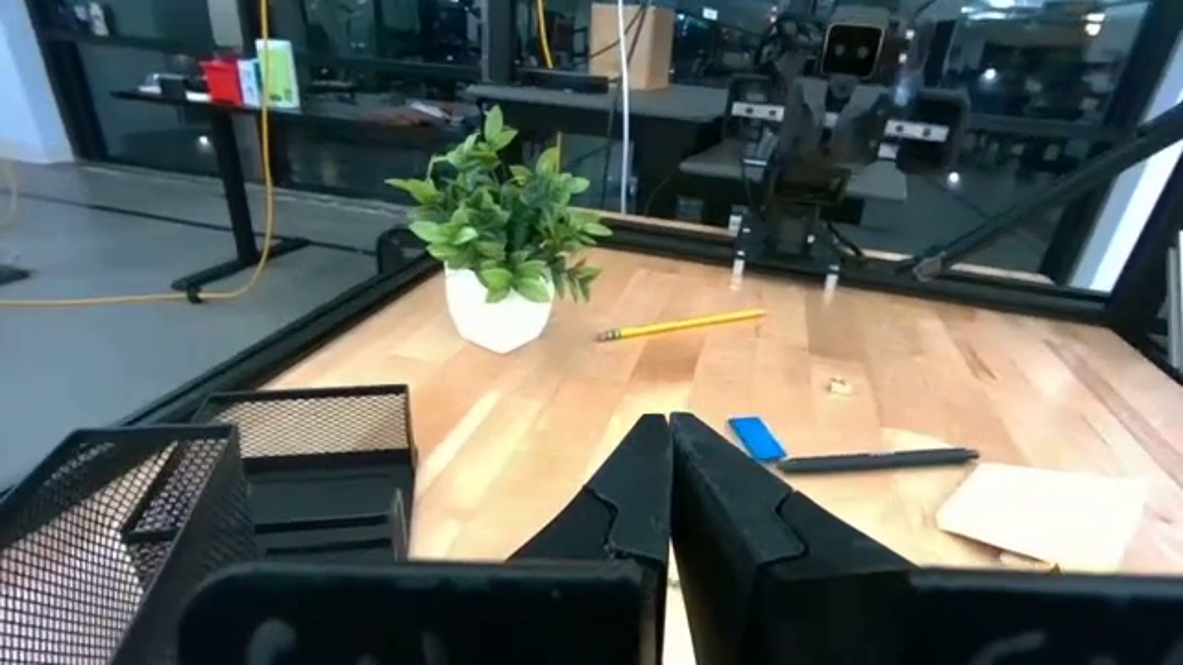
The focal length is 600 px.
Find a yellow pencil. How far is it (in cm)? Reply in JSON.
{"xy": [631, 331], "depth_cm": 54.4}
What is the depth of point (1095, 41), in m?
2.977
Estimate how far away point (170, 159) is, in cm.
408.7
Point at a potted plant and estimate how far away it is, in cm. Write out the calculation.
Pixel: (500, 224)
Opposite edges: (446, 270), (580, 177)
Size in the image = √((580 - 446)² + (270 - 177)²) = 163 px
True size ≈ 12.9 cm
Distance from the camera = focal length · true size / size in the image = 600 · 12.9 / 163 = 47.5 cm
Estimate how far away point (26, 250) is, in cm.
289.5
